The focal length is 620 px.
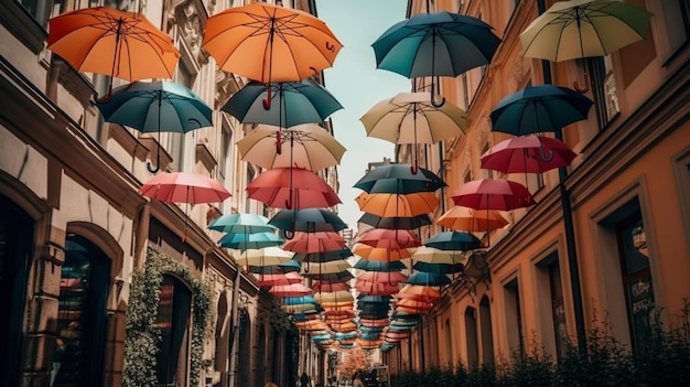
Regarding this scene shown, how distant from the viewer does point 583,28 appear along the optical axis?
7.65 m

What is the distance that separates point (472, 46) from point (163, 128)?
15.7 feet

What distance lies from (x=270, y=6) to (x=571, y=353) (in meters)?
5.79

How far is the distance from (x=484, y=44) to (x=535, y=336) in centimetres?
651

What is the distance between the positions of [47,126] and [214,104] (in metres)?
9.77

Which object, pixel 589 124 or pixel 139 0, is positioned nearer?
pixel 589 124

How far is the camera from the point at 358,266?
836 inches

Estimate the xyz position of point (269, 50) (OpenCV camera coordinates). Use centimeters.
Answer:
(-98, -186, 804)

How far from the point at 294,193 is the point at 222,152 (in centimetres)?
808

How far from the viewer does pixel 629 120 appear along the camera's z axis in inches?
303

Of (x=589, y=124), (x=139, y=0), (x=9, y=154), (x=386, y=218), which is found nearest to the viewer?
(x=9, y=154)

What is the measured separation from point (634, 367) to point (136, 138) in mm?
8994

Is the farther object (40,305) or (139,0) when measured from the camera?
(139,0)

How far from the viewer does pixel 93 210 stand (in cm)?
962

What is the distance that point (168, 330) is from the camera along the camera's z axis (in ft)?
44.9

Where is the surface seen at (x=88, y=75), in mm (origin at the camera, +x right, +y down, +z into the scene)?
(-4025, -1852, 9711)

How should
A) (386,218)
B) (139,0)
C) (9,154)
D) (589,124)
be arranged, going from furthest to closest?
(386,218) > (139,0) > (589,124) > (9,154)

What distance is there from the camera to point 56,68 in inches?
329

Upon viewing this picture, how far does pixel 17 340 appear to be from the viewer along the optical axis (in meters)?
7.41

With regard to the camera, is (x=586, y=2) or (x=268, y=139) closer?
(x=586, y=2)

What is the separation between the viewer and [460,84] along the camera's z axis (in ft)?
69.7

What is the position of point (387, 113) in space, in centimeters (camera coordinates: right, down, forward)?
(75, -142, 1090)

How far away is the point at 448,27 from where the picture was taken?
28.0 ft
